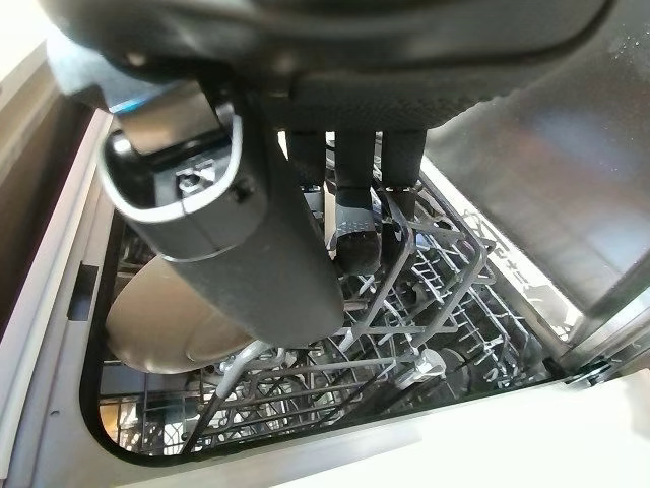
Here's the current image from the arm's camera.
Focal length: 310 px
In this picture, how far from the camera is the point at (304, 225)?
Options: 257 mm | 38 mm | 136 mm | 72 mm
72 mm
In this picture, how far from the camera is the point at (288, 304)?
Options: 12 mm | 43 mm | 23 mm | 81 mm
81 mm
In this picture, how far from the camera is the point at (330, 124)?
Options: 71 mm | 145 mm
71 mm
